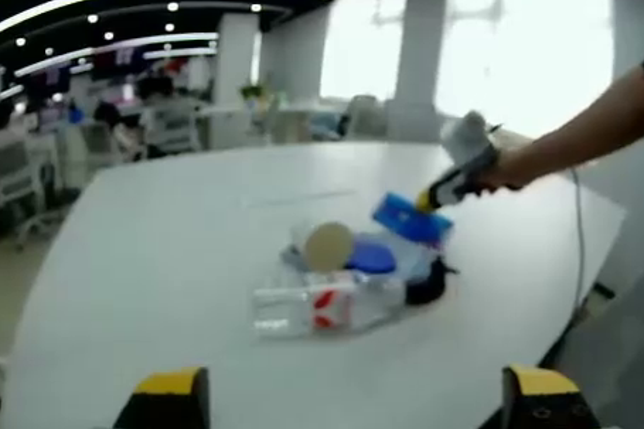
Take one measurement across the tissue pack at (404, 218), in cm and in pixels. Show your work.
Physical size ≈ 12.5 cm
Opposite edges: (378, 206), (443, 237)
Size in the image = √((443 - 378)² + (237 - 206)²) = 72 px
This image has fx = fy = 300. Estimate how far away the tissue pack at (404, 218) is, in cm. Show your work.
Distance = focal length · physical size / size in the image = 300 · 12.5 / 72 = 52.1 cm
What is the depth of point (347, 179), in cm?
85.2
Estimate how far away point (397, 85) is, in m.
3.138
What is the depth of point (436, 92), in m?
2.761
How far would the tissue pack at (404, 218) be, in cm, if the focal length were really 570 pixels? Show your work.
Distance = focal length · physical size / size in the image = 570 · 12.5 / 72 = 99.0 cm
